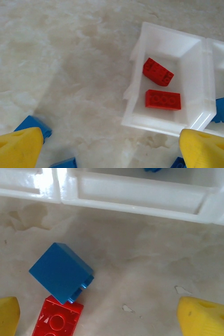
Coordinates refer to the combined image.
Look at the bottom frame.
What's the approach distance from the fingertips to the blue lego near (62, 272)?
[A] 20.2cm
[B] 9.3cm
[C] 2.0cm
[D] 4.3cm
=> [D]
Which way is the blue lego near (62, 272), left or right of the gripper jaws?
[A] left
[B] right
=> [A]
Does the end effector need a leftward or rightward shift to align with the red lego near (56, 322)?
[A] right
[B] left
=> [B]
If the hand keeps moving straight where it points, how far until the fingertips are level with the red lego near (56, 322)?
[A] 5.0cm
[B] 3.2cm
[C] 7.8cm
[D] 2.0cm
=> [B]
